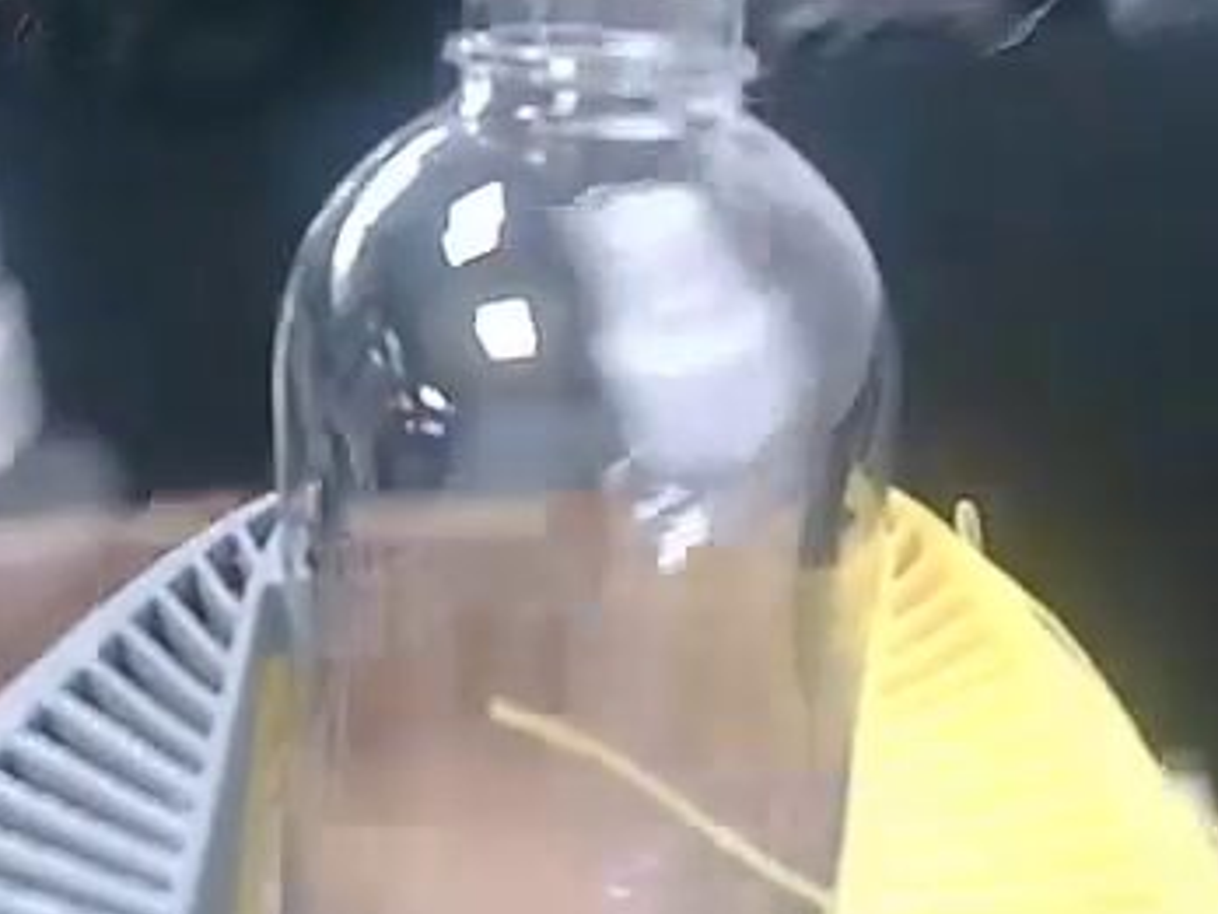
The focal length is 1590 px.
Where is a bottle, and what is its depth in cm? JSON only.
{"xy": [582, 337], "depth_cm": 10.1}
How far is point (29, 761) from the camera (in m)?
0.095
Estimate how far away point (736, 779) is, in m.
0.102
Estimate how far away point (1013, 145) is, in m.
0.487
